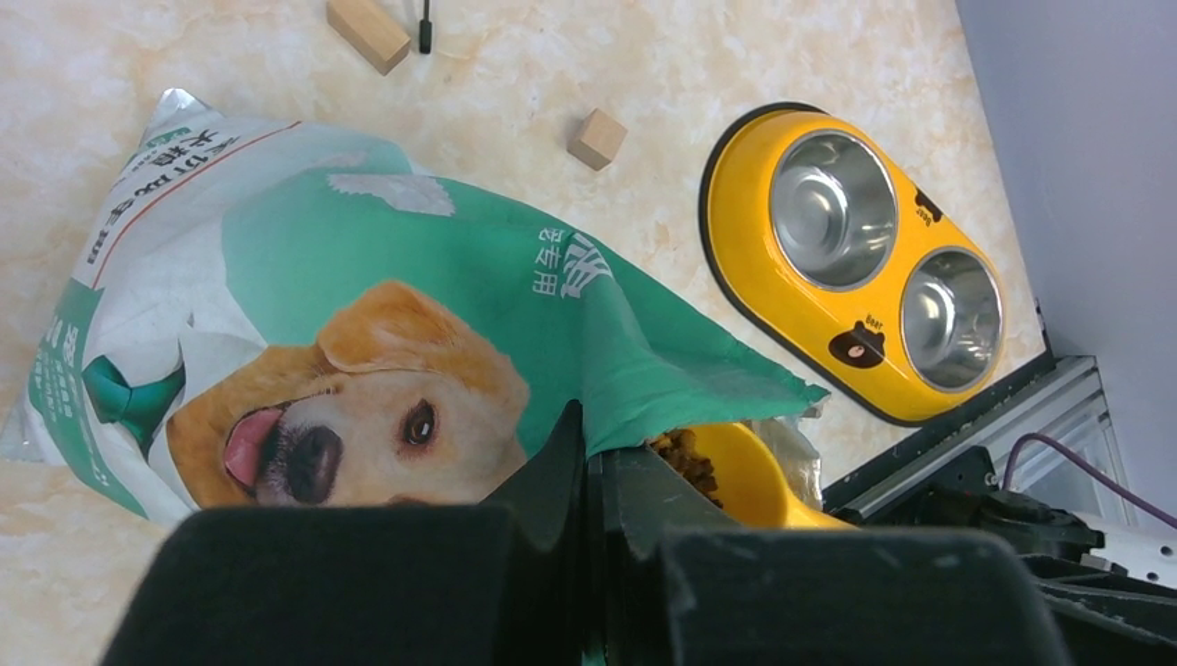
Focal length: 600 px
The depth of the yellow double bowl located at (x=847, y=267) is 54.4cm.
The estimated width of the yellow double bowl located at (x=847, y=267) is 19.3cm.
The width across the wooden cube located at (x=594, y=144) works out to 3.3cm.
